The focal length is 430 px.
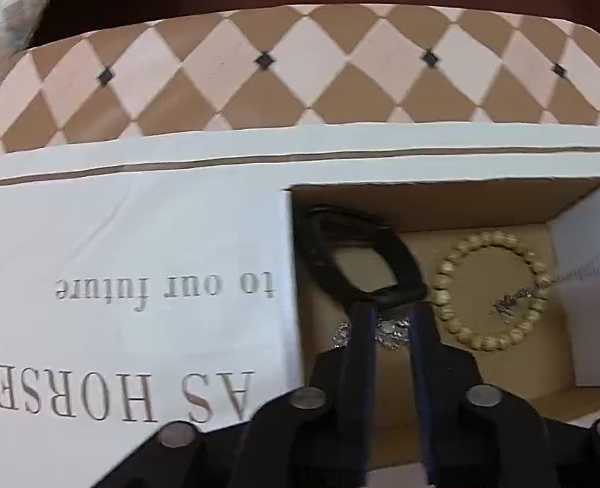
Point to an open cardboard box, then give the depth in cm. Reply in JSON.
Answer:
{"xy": [598, 287], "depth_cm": 20.2}

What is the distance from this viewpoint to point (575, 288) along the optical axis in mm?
224

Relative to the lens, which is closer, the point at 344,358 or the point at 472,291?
the point at 344,358

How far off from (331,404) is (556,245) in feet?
0.749

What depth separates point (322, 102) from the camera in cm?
27.2

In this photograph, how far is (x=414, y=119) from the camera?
0.270 meters

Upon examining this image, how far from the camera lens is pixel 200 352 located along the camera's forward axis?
0.233 meters

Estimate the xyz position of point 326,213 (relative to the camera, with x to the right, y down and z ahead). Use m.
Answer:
(0.012, -0.014, 0.198)

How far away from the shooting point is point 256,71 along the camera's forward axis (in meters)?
0.277

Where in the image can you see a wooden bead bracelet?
[490,290]

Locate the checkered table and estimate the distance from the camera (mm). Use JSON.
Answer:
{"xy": [313, 57], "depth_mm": 280}

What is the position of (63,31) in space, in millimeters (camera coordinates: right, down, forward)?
(-606, -481, 828)

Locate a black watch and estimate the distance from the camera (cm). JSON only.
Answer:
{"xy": [358, 262], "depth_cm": 24.4}

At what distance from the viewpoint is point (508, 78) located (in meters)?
0.282

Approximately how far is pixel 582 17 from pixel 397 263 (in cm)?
119.4

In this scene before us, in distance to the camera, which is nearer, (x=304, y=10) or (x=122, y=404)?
(x=122, y=404)

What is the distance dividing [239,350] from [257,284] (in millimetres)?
39

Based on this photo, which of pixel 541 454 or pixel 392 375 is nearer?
pixel 541 454

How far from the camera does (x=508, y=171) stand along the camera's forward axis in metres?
0.262

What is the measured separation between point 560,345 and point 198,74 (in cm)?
30.4

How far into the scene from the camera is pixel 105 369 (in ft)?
0.748
